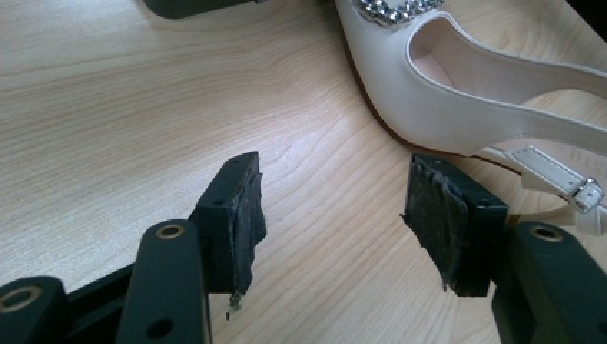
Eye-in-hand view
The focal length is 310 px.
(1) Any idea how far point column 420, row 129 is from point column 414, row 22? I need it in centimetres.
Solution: 6.3
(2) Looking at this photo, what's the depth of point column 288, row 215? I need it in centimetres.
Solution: 15.2
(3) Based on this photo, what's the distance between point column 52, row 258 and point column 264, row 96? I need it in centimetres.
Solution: 11.9
